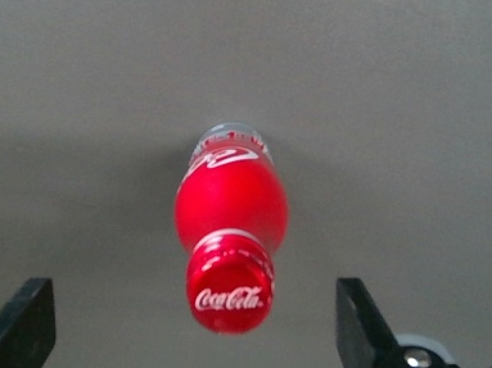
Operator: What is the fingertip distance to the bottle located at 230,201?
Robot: Approx. 4.2 cm.
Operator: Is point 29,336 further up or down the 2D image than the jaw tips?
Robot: Down.
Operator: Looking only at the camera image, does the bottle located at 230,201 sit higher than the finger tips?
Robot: Yes.
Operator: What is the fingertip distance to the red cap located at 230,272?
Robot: Approx. 1.8 cm.
